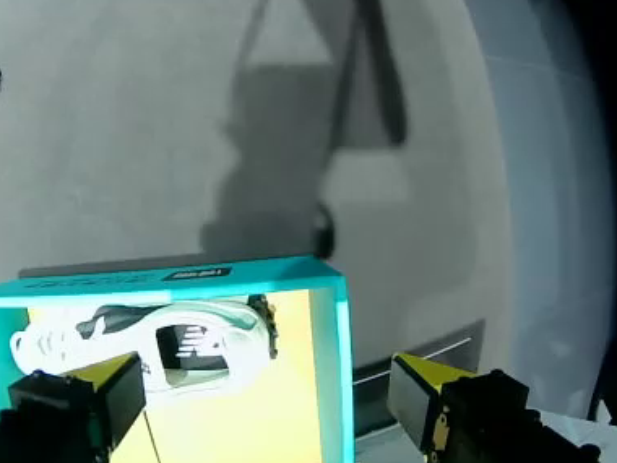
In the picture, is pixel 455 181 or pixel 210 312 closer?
pixel 210 312

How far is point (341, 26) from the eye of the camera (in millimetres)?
362

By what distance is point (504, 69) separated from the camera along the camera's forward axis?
1.312 feet

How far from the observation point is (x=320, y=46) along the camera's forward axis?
0.359 meters

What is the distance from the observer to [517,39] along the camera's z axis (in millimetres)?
404

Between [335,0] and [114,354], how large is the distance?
1.510 feet

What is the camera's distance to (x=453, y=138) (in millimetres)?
388

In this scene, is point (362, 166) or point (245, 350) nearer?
point (245, 350)

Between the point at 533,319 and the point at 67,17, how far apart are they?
78.6 cm

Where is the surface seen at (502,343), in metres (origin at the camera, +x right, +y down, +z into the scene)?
(0.276, 0.155, 0.412)

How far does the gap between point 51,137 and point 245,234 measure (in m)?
0.271

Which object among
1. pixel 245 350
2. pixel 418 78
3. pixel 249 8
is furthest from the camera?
pixel 418 78

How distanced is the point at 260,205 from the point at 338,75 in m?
0.173

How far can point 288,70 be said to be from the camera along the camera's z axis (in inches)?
13.99

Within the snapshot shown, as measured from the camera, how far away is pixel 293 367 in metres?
0.365

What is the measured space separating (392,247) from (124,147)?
320 millimetres

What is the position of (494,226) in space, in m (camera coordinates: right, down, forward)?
(0.242, -0.007, 0.401)

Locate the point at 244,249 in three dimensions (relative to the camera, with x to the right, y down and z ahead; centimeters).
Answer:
(-6.7, 1.9, 35.5)

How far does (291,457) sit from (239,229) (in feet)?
0.954

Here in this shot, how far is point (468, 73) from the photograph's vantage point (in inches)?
15.34

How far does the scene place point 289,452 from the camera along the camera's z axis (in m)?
0.365

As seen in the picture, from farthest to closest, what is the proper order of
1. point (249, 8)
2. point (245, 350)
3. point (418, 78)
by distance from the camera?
point (418, 78)
point (249, 8)
point (245, 350)

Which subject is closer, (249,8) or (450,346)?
(249,8)
